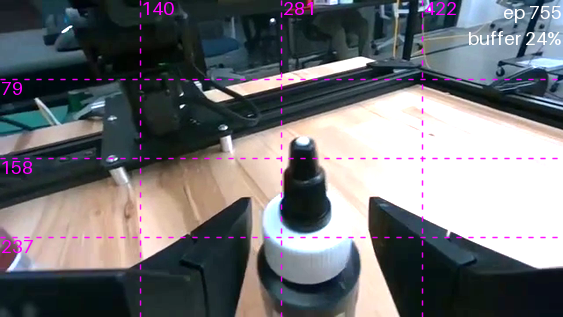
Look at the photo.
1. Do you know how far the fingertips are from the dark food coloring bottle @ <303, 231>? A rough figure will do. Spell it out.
twenty-six millimetres
